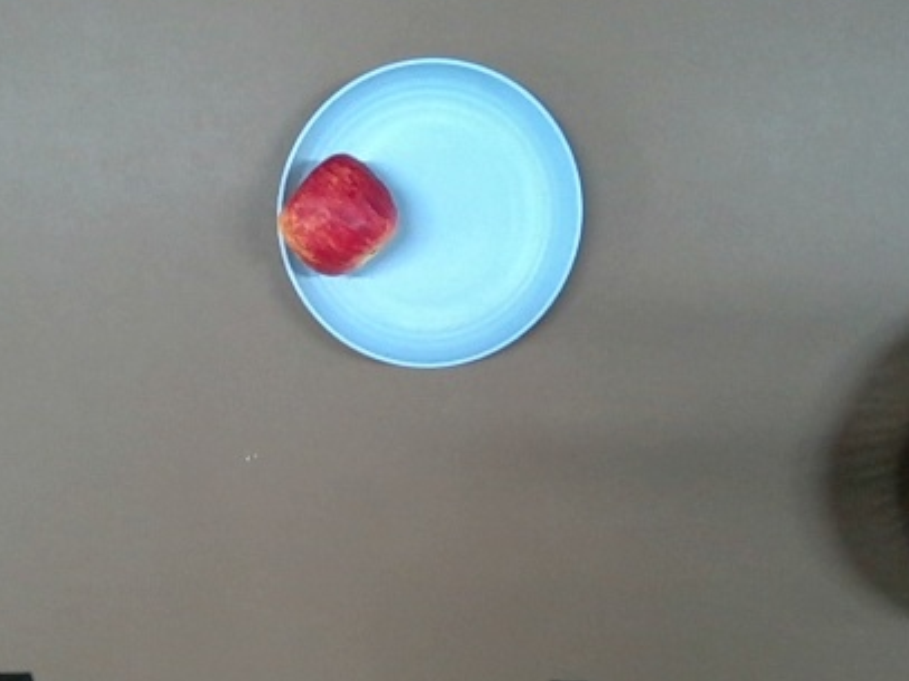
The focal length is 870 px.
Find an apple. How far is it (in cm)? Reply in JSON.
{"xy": [340, 217], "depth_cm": 52.7}
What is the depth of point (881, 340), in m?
0.593
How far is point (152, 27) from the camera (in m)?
0.576
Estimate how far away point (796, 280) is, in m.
0.588
